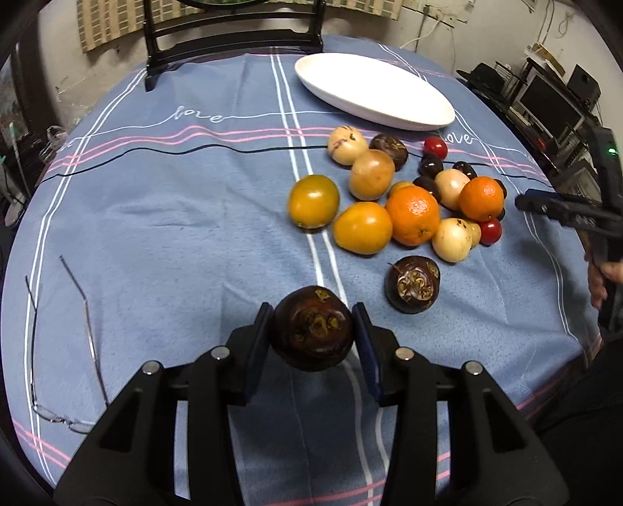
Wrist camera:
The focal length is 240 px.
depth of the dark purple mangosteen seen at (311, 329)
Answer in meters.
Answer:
0.099
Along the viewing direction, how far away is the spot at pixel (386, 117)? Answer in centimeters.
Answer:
23.5
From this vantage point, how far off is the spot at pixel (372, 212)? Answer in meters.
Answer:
0.159
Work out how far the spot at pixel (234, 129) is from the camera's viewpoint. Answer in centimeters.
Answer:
23.5
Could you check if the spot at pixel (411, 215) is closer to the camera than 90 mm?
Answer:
No.
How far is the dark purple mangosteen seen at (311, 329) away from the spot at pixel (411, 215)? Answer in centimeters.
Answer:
11.0
